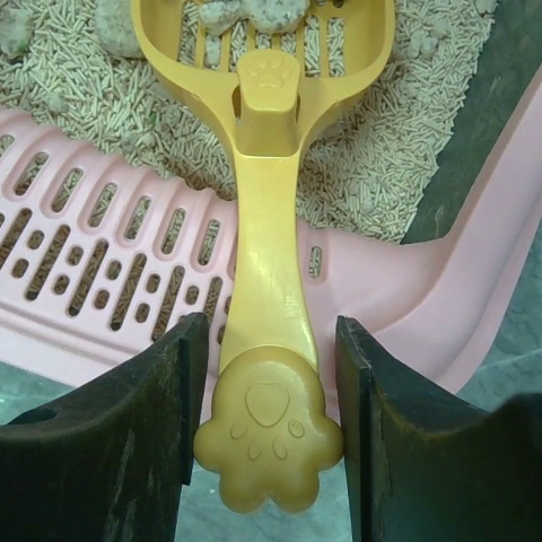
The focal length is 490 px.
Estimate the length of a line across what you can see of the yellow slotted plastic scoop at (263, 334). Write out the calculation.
True span ≈ 12.9 cm
Endpoints: (263, 50), (263, 503)
Apparent span = 503 - 50 = 453 px
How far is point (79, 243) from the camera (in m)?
0.152
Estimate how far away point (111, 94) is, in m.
0.211
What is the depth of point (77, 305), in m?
0.152
